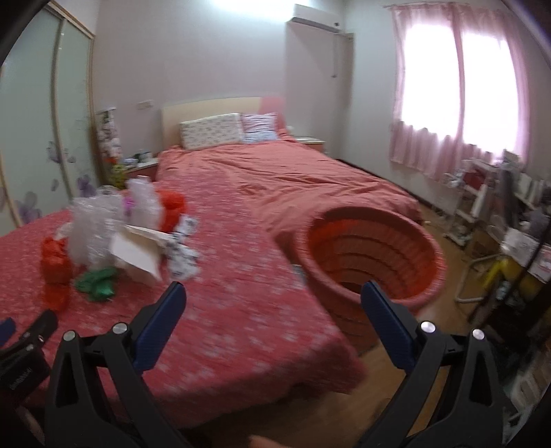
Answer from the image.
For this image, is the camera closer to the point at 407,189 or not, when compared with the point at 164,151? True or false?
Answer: False.
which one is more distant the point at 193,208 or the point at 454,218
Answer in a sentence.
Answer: Of the point at 193,208 and the point at 454,218, the one farther from the camera is the point at 454,218.
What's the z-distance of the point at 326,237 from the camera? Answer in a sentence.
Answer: The camera depth at the point at 326,237 is 1.5 feet.
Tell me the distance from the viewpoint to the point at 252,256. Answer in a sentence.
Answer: The camera's distance to the point at 252,256 comes out to 1.0 feet.
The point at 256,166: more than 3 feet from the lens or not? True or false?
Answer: True.
